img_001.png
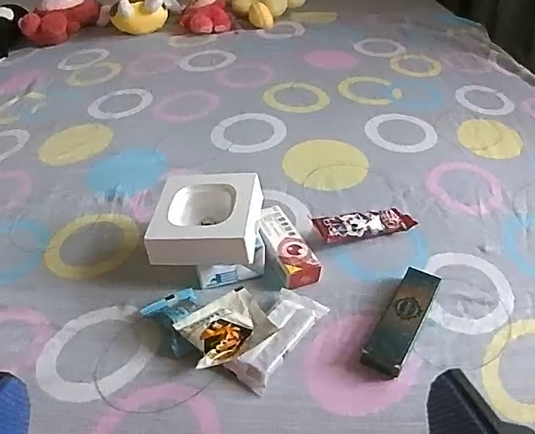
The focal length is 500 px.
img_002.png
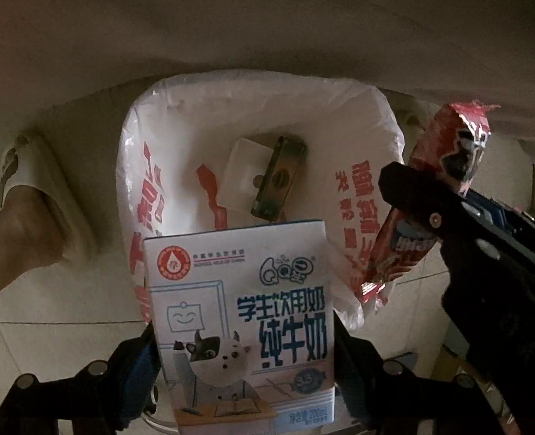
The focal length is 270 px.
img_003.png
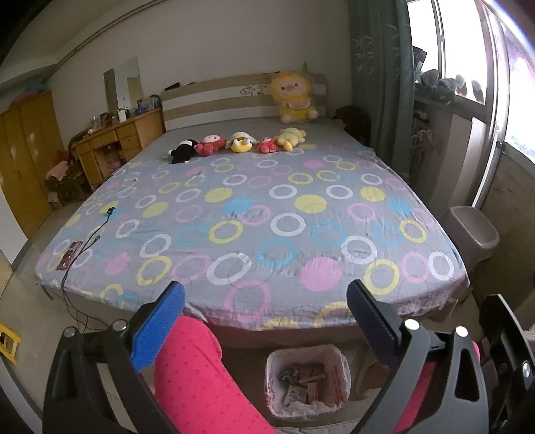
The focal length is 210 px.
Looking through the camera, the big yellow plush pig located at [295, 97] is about 155 cm away.
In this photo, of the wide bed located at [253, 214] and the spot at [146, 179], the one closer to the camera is the wide bed located at [253, 214].
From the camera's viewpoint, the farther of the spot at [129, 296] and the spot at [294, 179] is the spot at [294, 179].
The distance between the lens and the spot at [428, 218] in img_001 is 55 cm.
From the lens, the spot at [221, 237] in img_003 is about 59 cm away.
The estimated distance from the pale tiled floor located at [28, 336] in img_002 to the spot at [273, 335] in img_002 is 61 cm.
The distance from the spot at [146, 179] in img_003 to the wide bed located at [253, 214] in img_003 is 74 cm.
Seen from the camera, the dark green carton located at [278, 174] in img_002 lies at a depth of 37 cm.
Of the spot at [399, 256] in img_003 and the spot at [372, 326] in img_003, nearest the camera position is the spot at [372, 326] in img_003.
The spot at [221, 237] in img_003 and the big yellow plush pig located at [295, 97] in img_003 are 155 cm apart.
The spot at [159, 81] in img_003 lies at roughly 169 cm from the camera.
